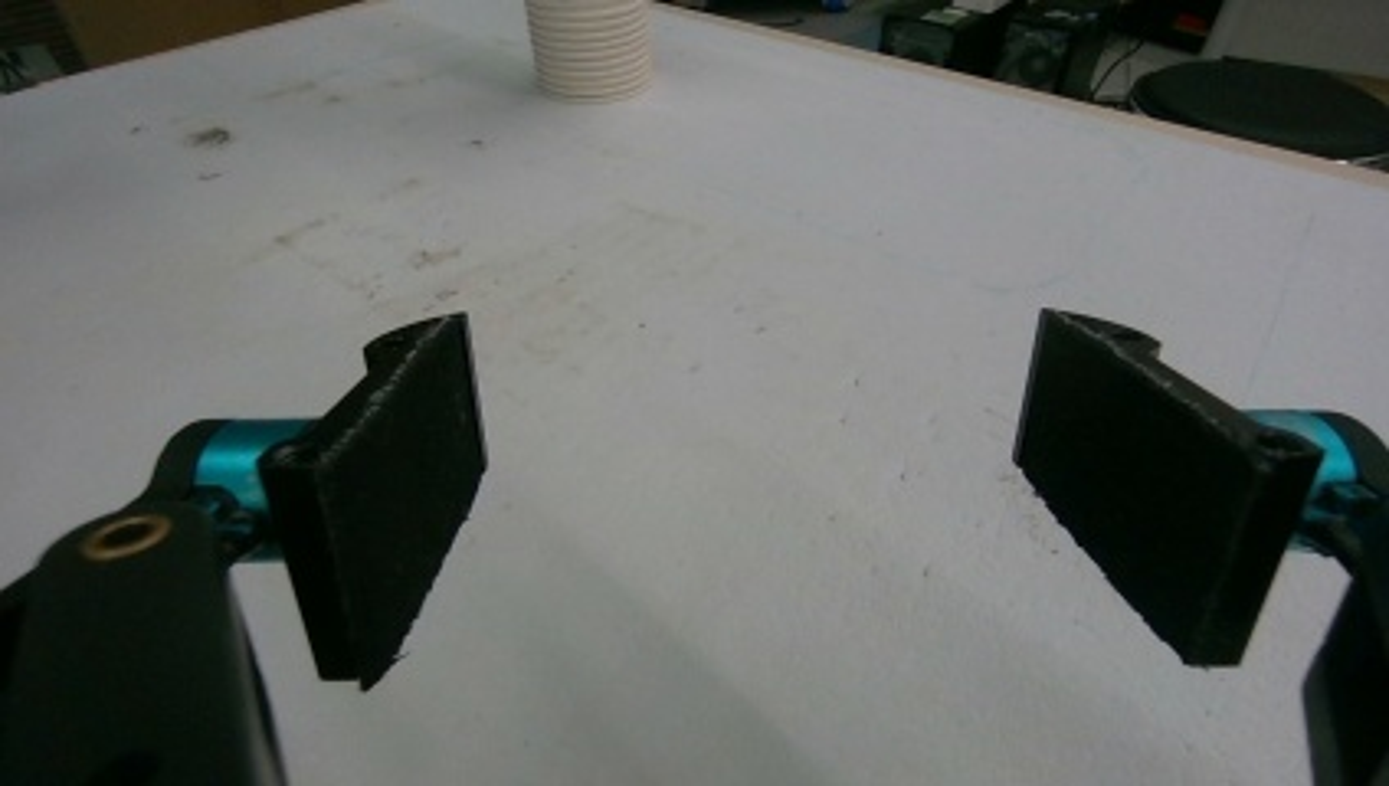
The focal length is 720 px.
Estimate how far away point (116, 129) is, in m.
0.417
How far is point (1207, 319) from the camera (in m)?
0.266
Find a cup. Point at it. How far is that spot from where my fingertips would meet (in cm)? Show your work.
Where the fingertips would meet: at (750, 433), depth ≈ 11.2 cm
Cup: at (591, 34), depth ≈ 40.3 cm
Ahead = object depth - fingertip depth = 40.3 - 11.2 = 29.1 cm
Right of the fingertips ≈ -6.7 cm
Down from the fingertips ≈ -20.9 cm
Distance = √(ahead² + right² + down²) = √(29.1² + (-6.7)² + (-20.9)²) = 36.4 cm
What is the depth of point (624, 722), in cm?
16.3
